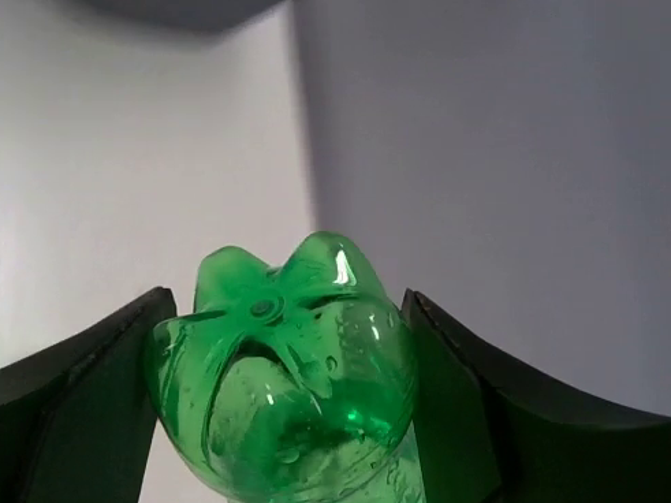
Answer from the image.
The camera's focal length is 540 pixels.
farthest of pixel <11, 320> and pixel <454, 12>: Pixel <454, 12>.
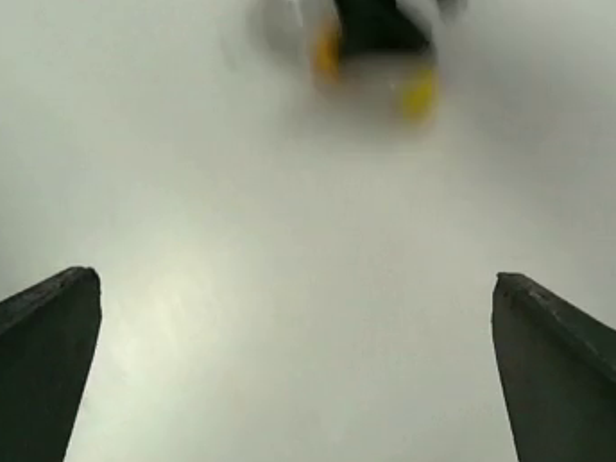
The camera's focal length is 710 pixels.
farthest of pixel <588, 285> and pixel <591, 346>: Pixel <588, 285>.
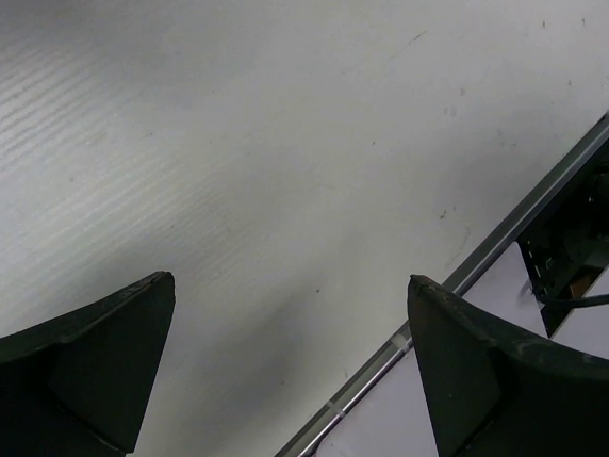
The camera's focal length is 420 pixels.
farthest of pixel <508, 164> and pixel <384, 75>: Pixel <508, 164>.
